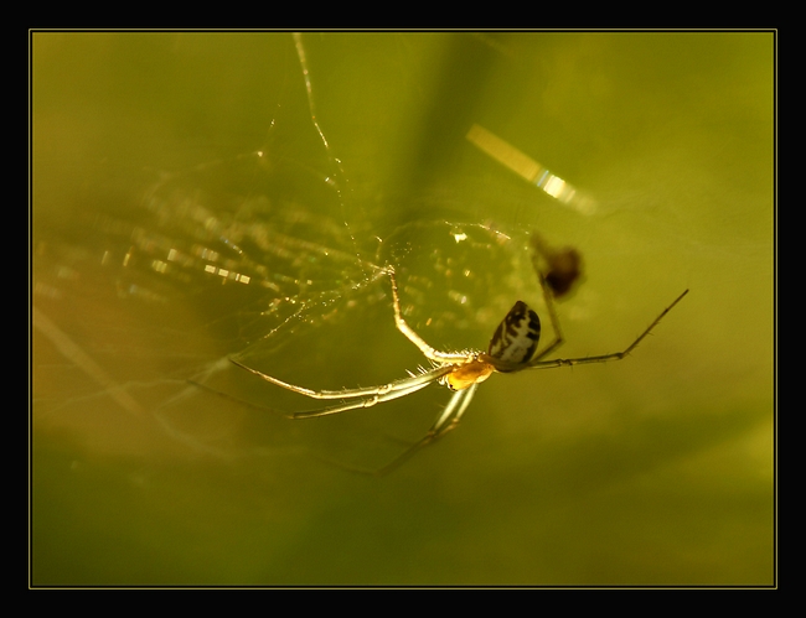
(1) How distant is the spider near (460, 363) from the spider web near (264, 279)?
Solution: Roughly 1.2 centimeters.
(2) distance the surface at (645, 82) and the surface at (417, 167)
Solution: Roughly 1.1 centimeters.
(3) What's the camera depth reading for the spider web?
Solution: Roughly 3.6 centimeters.
